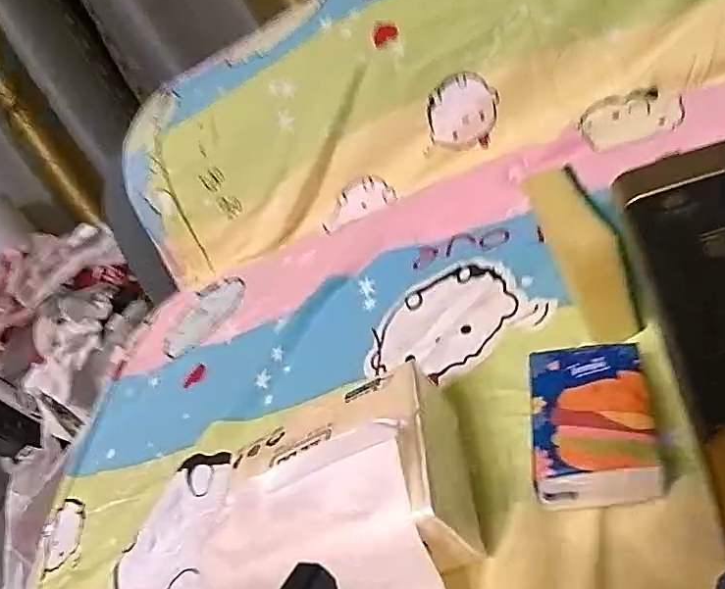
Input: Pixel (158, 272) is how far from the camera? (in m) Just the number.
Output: 0.721
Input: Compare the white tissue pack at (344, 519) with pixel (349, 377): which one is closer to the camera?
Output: white tissue pack at (344, 519)
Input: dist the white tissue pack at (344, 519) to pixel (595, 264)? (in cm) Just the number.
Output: 16.0
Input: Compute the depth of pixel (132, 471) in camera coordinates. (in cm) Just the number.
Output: 46.0
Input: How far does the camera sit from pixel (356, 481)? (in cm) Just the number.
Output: 23.4
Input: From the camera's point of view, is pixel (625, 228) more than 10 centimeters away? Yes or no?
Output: Yes.
